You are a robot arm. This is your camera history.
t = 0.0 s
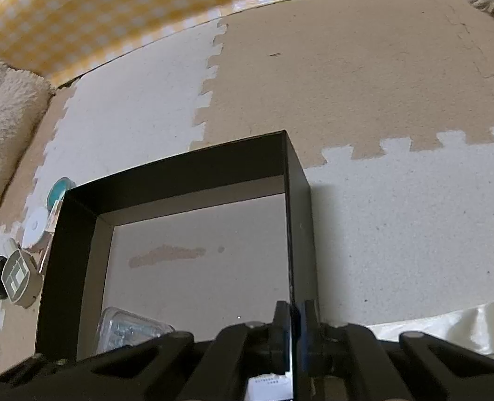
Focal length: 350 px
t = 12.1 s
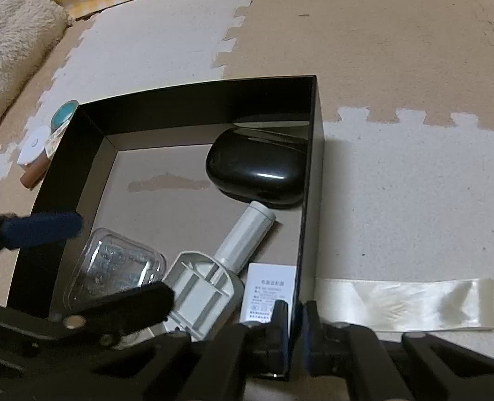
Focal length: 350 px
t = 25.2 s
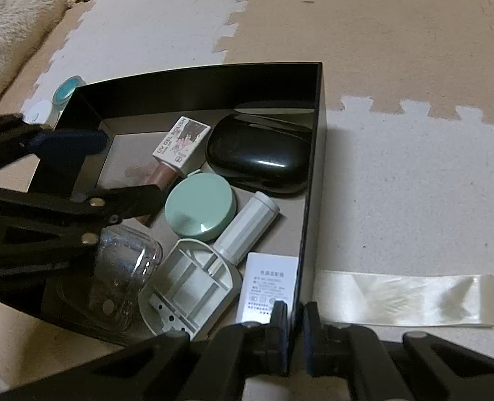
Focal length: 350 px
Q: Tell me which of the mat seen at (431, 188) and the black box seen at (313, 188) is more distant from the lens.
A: mat
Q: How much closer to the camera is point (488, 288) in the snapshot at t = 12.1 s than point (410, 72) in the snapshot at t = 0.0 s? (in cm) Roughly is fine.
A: 12
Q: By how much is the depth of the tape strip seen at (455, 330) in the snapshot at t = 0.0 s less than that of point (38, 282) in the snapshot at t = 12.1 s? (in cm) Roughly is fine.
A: 6
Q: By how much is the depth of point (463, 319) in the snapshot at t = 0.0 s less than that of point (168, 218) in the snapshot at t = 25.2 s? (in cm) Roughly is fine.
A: 7
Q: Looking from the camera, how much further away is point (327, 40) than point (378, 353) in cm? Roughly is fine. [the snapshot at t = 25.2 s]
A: 23
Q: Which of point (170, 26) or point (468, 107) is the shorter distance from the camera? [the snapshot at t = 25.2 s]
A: point (468, 107)
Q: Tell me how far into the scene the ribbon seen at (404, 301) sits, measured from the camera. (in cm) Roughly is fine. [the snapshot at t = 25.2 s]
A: 19
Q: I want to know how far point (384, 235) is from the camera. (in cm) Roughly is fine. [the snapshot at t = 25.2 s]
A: 21
